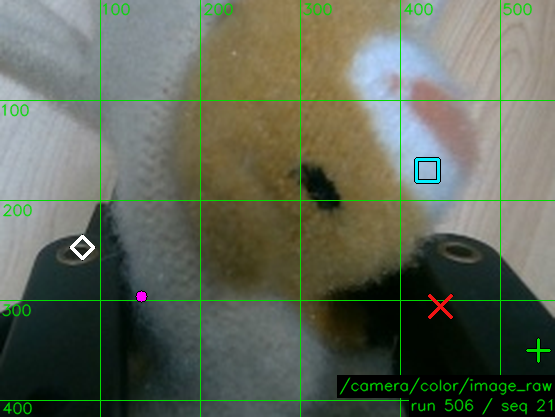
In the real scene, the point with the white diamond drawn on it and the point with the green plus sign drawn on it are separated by 6.2 cm, point to point.
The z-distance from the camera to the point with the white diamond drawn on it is 7.3 cm.
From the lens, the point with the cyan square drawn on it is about 7.1 cm away.
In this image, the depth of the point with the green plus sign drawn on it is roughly 6.2 cm.
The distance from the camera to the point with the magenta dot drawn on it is 7.2 cm.
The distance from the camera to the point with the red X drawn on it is 7.0 cm.
